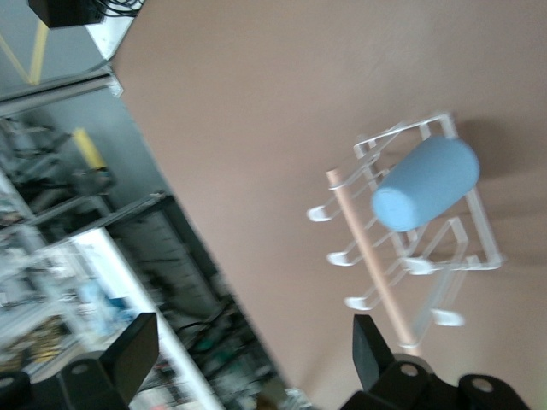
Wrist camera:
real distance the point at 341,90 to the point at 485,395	45.1 cm
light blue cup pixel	426,184
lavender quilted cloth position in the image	lavender quilted cloth not visible
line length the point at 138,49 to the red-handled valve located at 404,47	not visible
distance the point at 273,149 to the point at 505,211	38.2 cm
